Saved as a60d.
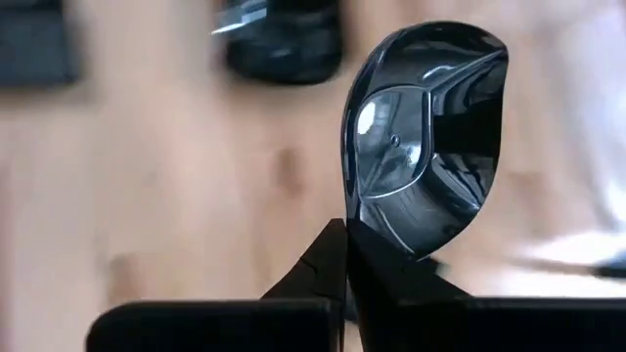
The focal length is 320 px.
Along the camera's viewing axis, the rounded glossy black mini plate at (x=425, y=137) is 14.2cm out.
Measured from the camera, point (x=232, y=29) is 21.6cm away.
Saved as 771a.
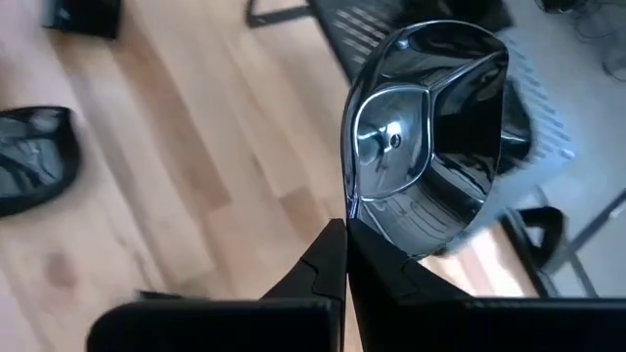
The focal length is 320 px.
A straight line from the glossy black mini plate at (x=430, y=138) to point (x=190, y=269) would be 25.1cm long.
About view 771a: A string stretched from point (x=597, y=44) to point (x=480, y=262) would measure 279.7cm.
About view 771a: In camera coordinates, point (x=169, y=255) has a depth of 29.2cm.
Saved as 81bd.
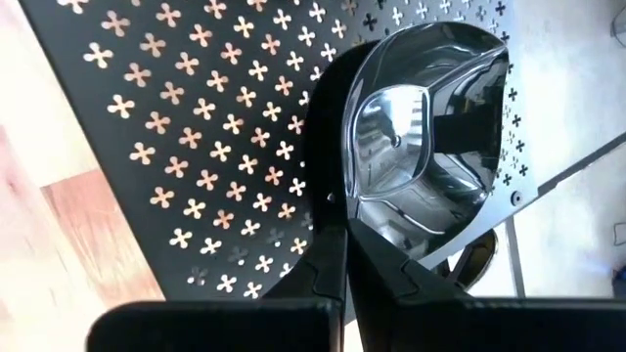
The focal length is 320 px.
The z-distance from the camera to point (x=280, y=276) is 13.2cm.
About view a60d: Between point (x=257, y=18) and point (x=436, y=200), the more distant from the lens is point (x=257, y=18).
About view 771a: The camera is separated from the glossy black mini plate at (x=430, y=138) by 14.9cm.
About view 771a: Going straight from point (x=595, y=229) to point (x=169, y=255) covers 229.8cm.
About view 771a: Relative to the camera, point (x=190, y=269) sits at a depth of 29.6cm.
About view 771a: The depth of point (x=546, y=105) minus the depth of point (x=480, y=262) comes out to -9.5cm.
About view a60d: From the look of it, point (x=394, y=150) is 13.8cm from the camera.
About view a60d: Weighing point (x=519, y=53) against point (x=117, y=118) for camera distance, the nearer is point (x=117, y=118).
